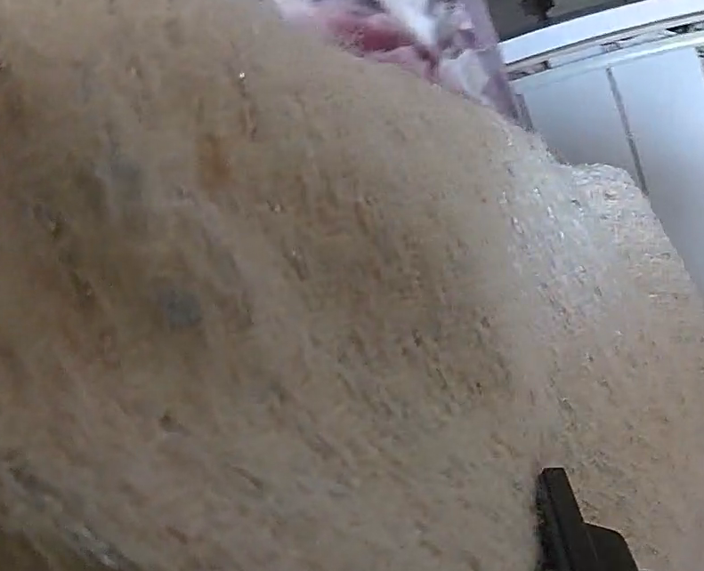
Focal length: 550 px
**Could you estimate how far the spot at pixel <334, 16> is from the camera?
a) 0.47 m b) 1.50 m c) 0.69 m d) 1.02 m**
a) 0.47 m

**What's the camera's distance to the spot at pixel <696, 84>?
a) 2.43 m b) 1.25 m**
b) 1.25 m

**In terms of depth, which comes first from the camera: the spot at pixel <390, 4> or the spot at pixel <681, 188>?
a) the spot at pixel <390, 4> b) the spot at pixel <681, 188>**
a) the spot at pixel <390, 4>

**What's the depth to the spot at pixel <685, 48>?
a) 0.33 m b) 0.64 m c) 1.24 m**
c) 1.24 m

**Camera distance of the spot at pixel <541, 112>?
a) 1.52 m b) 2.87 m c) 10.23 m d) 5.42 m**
a) 1.52 m

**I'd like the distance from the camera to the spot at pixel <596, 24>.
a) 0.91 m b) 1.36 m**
b) 1.36 m

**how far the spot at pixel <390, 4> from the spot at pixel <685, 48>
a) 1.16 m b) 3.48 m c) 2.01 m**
a) 1.16 m

